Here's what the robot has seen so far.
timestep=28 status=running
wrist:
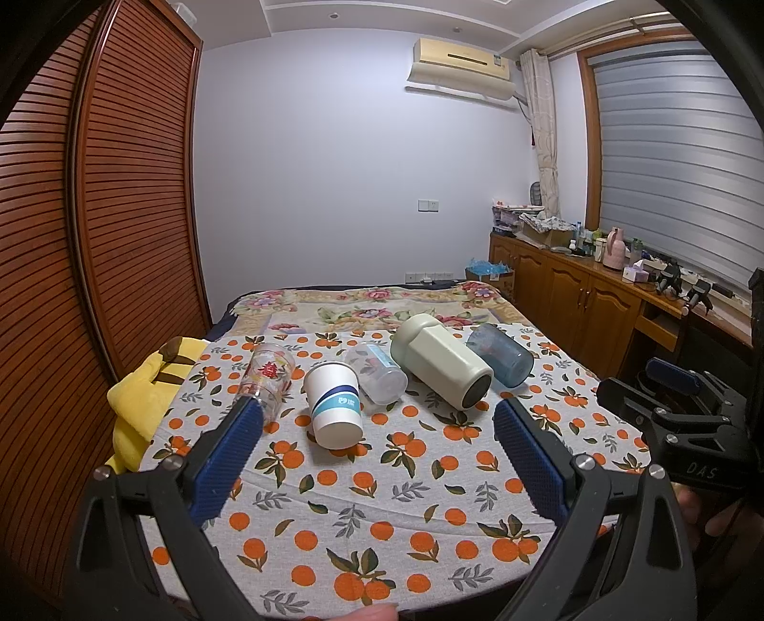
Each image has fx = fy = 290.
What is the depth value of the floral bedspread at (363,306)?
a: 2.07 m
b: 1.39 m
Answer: b
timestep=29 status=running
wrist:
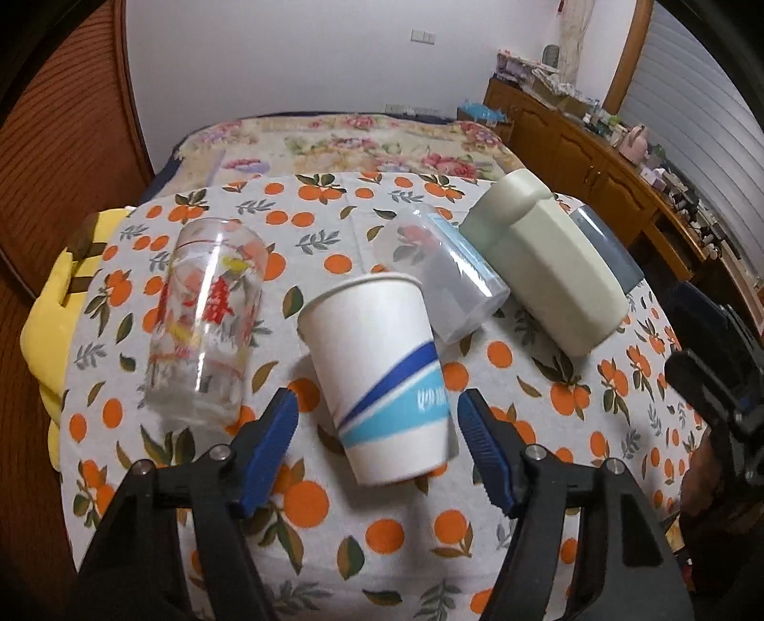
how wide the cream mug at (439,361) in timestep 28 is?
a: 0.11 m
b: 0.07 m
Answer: b
